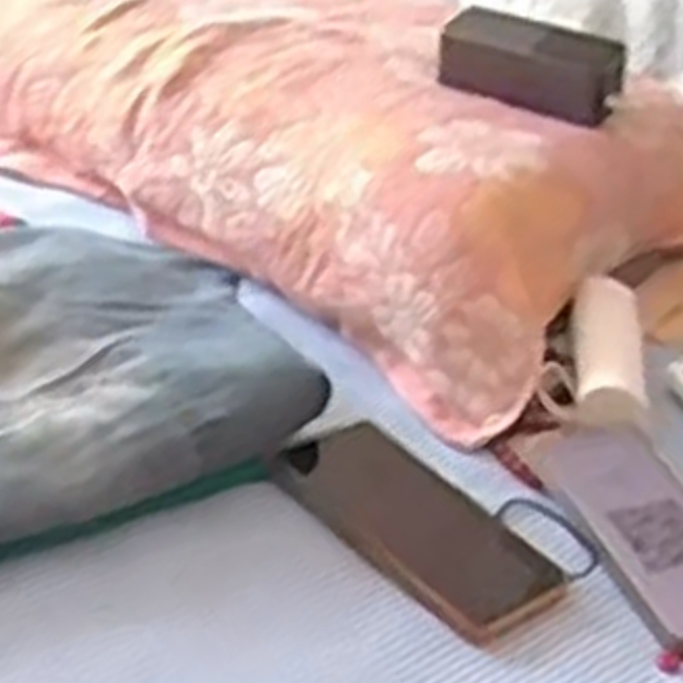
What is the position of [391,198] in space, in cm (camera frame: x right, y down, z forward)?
(3.2, -9.3, 99.4)

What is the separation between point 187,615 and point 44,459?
11.5 cm

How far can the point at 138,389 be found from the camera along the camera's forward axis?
0.838 m

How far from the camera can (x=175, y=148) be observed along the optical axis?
1.094m

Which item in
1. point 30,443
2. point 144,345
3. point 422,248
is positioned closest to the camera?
point 30,443

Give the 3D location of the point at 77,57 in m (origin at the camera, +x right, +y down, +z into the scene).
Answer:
(-0.205, -0.221, 1.171)

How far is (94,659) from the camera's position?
27.77 inches

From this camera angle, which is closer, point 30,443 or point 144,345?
point 30,443

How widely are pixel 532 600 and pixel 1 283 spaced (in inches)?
13.93

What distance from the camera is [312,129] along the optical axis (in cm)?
105.4

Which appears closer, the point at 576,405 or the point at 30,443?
the point at 30,443

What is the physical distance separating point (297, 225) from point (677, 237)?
1.075 feet

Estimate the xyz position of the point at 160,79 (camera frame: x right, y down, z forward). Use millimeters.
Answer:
(-136, -197, 1140)

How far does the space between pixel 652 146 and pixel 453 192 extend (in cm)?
21.1

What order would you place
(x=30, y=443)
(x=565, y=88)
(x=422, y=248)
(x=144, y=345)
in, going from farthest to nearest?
(x=565, y=88)
(x=422, y=248)
(x=144, y=345)
(x=30, y=443)

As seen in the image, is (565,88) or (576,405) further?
(565,88)

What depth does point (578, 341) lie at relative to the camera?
1031 millimetres

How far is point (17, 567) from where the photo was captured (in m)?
0.748

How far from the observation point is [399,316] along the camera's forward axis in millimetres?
968

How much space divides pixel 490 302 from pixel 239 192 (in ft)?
0.665

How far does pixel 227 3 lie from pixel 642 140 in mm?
344

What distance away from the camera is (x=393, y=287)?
973mm

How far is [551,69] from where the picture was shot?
107.9 centimetres
